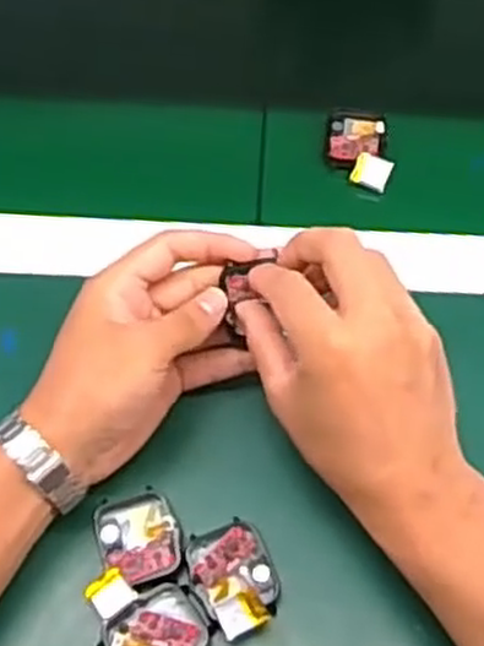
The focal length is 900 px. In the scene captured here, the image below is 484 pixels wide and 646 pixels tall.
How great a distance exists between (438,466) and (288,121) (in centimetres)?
27.2

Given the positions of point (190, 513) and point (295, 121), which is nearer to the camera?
point (190, 513)

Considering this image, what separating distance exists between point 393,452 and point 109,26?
960mm

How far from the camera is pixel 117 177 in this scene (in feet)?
4.29

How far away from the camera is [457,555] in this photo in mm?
368

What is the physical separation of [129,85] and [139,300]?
0.87m

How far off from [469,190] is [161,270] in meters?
0.21

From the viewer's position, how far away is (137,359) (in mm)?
406

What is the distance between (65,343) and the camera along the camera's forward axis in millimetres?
417

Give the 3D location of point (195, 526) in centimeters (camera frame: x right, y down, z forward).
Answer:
(-2.3, 9.9, 43.3)

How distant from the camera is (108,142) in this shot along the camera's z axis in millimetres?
1291

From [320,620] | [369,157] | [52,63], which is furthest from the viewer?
[52,63]

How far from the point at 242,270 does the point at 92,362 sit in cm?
8.6

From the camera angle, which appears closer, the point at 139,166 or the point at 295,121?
the point at 295,121

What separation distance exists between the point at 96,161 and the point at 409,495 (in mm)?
1001

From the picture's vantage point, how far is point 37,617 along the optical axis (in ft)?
1.35

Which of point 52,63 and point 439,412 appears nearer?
point 439,412

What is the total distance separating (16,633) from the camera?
40.7cm

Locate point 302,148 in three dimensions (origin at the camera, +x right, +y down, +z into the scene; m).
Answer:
(0.037, -0.108, 0.559)

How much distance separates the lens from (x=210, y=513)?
438 millimetres

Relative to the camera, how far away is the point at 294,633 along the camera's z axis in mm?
413

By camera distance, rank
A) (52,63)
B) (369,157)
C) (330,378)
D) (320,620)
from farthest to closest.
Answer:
1. (52,63)
2. (369,157)
3. (320,620)
4. (330,378)

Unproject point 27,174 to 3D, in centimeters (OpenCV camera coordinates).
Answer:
(-29.9, -20.7, 126.2)
